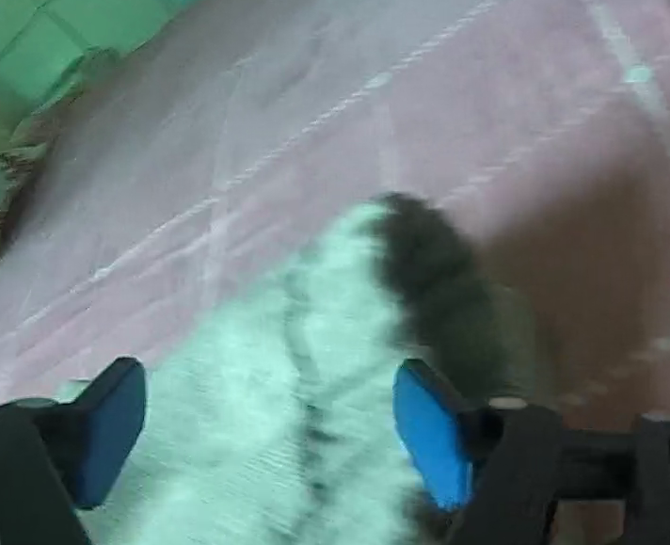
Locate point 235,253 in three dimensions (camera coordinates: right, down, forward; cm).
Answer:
(-6.1, -1.1, 43.5)

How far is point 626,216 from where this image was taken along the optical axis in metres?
0.24

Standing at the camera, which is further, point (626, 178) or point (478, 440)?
point (626, 178)

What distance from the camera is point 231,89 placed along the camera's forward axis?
660mm

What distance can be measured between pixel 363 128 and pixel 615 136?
0.608ft

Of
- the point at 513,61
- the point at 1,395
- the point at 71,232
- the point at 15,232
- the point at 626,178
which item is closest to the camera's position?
the point at 626,178

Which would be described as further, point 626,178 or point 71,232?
point 71,232

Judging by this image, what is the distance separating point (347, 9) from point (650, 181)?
0.40 m

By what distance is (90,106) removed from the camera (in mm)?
1194

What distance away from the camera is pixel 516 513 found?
7.2 cm

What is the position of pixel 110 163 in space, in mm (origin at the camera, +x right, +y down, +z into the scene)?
(-269, -129, 811)

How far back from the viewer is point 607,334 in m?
0.21

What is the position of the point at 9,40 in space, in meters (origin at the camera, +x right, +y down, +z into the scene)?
(-0.922, -0.650, 1.779)

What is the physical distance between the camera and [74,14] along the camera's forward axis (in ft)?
5.71

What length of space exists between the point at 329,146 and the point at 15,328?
0.41 m

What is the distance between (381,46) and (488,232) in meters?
0.24

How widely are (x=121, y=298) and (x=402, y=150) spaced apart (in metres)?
0.26

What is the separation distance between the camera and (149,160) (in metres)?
0.69

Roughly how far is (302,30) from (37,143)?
31.26 inches

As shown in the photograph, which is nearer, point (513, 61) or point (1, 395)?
point (513, 61)

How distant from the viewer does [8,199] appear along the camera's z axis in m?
1.08

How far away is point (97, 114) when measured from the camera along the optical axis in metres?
1.11

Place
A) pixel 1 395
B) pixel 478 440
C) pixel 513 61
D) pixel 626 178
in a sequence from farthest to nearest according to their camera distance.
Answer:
pixel 1 395, pixel 513 61, pixel 626 178, pixel 478 440
